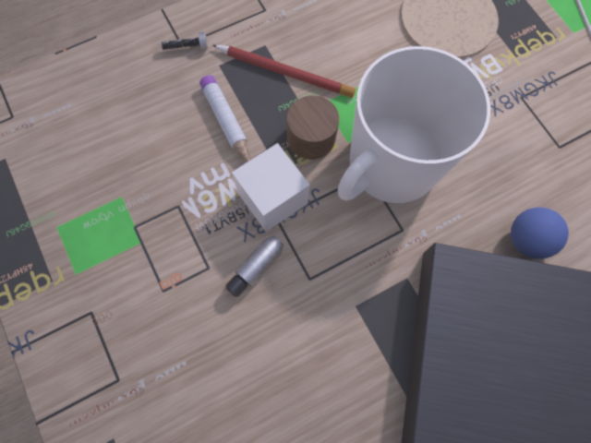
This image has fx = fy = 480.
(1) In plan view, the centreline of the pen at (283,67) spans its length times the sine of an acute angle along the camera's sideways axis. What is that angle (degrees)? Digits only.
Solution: 71
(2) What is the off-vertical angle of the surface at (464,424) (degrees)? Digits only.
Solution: 90
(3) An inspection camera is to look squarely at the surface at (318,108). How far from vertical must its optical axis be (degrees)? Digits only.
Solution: 0
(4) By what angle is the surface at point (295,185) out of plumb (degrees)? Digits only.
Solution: 90
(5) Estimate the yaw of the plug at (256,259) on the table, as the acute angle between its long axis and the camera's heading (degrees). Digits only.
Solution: 39
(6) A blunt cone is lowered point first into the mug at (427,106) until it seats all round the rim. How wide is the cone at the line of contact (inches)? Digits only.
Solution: 3
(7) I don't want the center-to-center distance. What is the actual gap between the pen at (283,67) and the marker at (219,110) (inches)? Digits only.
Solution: 1
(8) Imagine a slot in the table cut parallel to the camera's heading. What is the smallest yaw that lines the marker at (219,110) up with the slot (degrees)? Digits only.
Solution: 29
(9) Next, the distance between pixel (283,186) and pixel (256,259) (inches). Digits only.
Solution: 2
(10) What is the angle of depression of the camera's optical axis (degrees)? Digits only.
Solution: 72
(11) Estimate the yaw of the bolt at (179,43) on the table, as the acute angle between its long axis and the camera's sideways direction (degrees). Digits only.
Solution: 9
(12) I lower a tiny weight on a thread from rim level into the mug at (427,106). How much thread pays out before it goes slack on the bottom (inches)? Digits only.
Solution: 3
